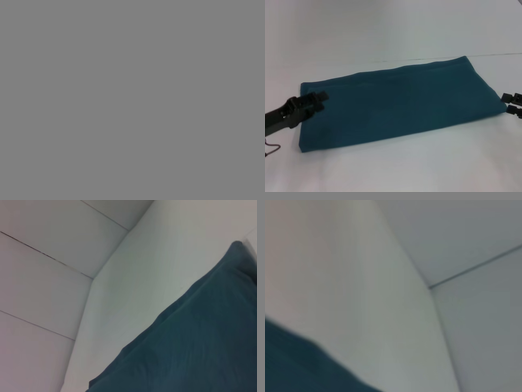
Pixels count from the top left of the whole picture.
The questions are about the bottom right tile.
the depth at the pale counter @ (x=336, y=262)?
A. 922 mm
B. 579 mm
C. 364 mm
B
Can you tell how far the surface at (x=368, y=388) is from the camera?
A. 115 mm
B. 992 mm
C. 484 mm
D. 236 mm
C
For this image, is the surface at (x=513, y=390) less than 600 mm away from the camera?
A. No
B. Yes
A
